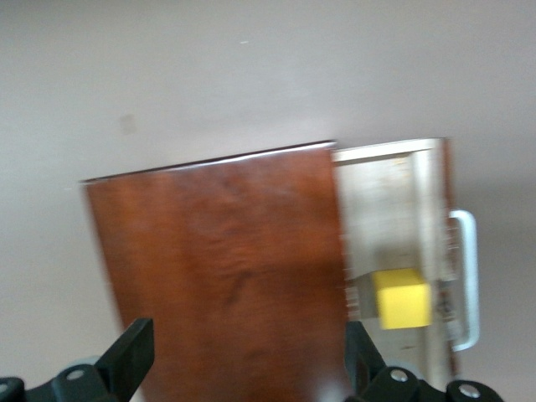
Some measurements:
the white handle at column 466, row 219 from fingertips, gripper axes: right by 23.2 centimetres; up by 2.7 centimetres; forward by 20.6 centimetres
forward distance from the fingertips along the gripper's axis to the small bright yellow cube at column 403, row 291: 17.6 centimetres
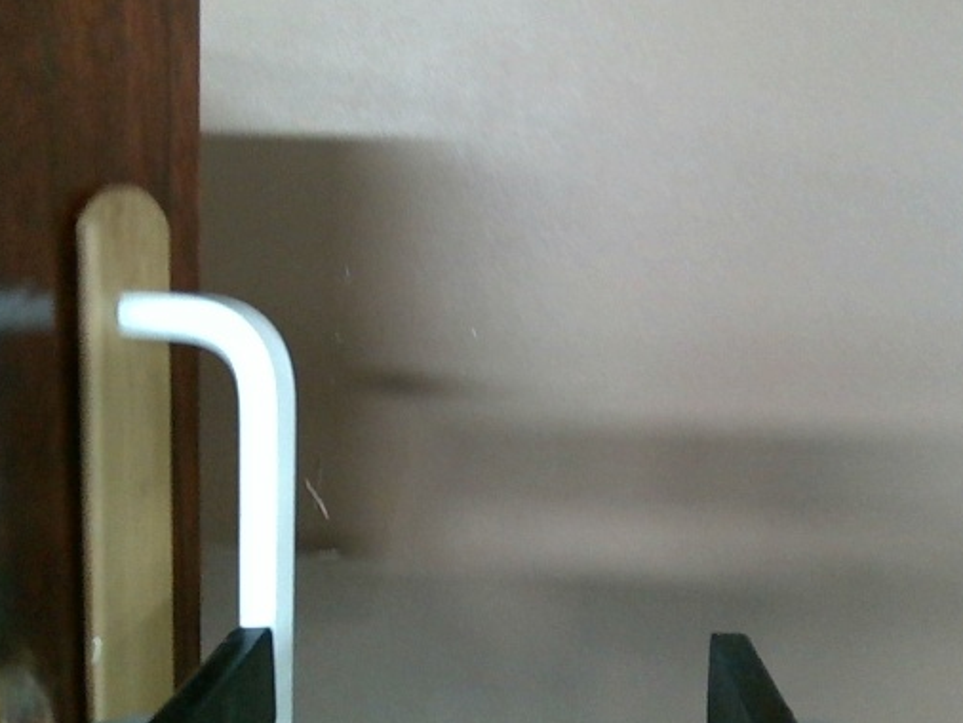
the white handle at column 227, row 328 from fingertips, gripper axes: left by 5.1 centimetres; up by 7.2 centimetres; back by 1.4 centimetres
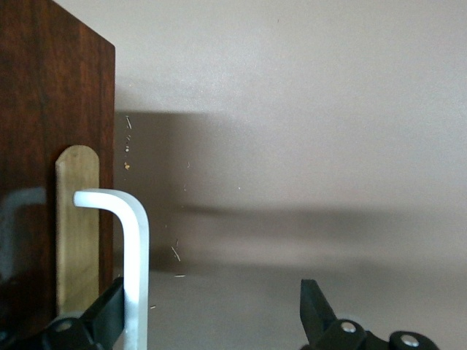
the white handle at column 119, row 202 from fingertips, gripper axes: left by 4.5 centimetres; up by 5.3 centimetres; back by 2.6 centimetres
